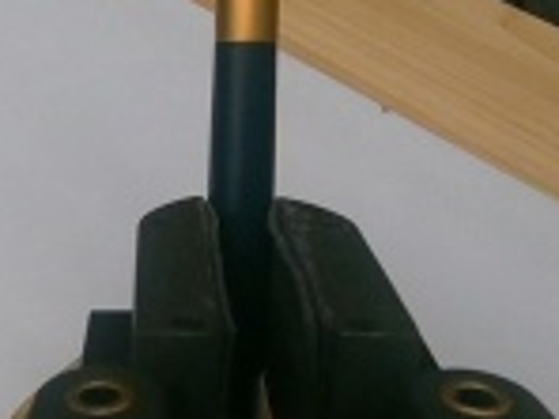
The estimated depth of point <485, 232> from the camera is 0.257 meters.
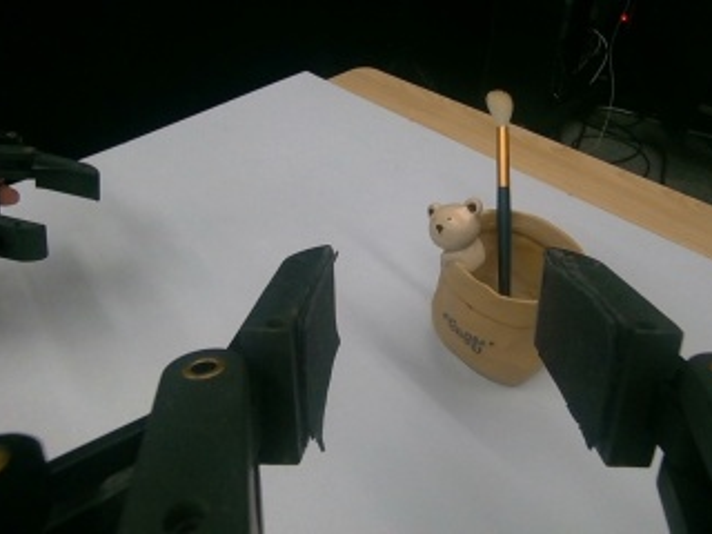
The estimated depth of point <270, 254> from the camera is 0.398 meters.
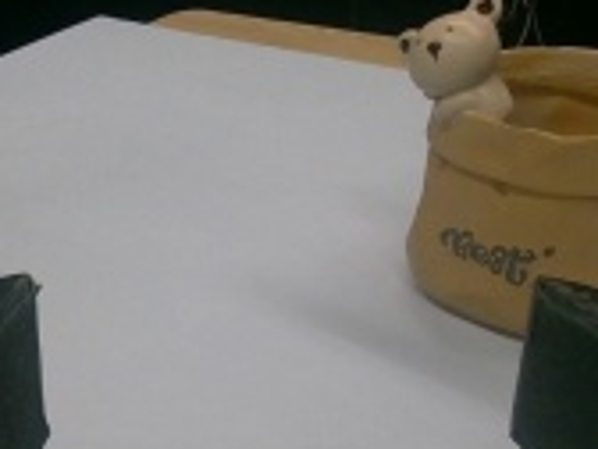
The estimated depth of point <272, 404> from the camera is 0.253 meters.
